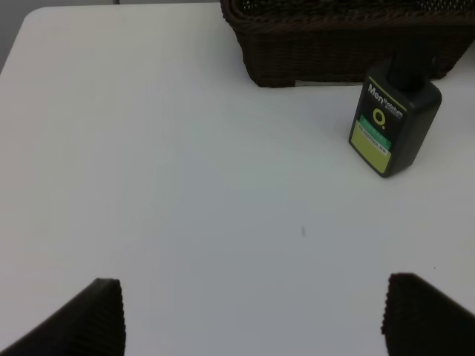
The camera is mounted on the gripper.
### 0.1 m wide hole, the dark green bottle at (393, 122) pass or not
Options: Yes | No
Yes

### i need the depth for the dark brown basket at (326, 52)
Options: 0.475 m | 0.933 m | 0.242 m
0.475 m

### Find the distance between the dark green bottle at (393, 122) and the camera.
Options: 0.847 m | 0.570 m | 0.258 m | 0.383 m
0.383 m

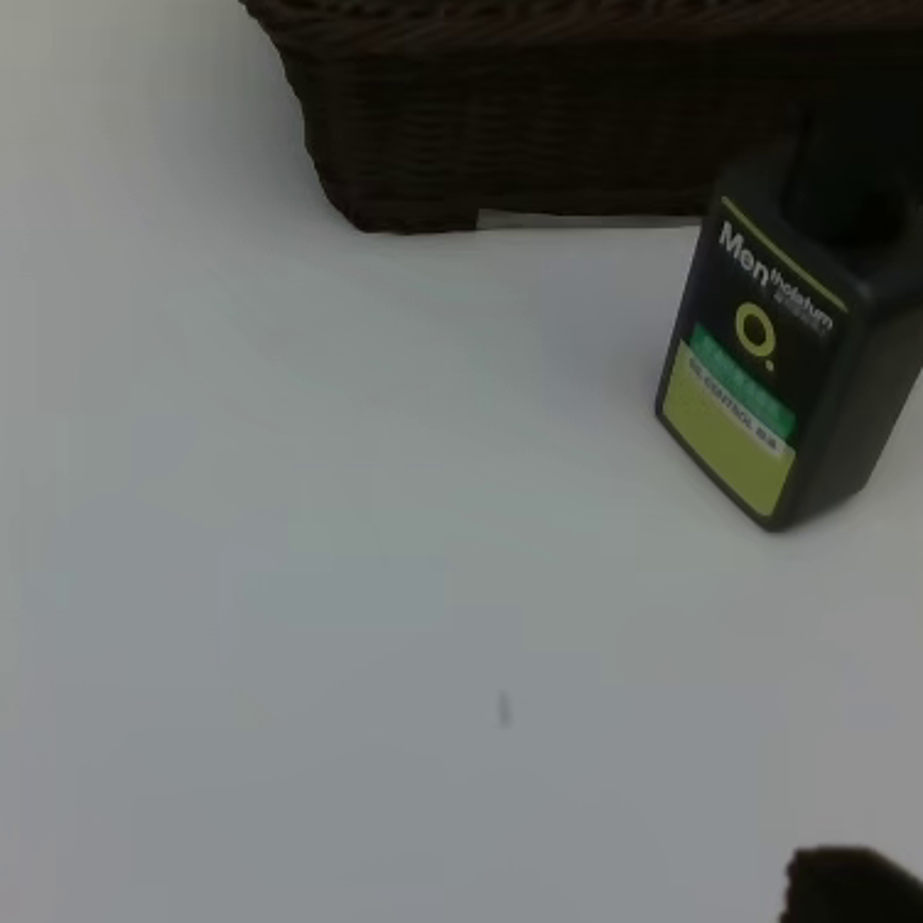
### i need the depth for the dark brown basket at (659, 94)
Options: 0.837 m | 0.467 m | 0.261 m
0.467 m

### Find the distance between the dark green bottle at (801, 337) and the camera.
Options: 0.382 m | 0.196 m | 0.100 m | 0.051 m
0.382 m

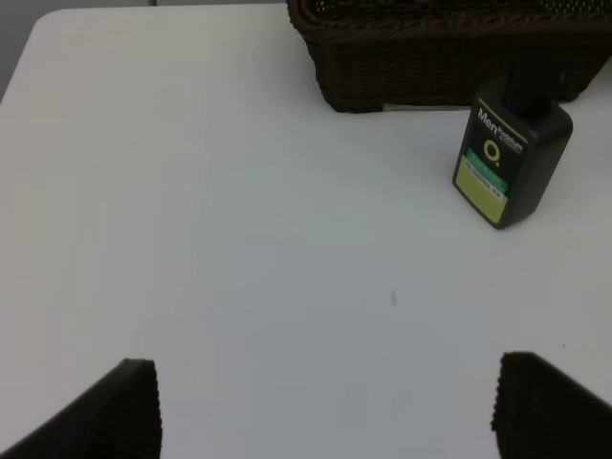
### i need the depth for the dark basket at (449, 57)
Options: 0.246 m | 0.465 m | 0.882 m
0.465 m

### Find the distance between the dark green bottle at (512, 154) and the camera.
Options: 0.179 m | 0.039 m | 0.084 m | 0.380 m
0.380 m

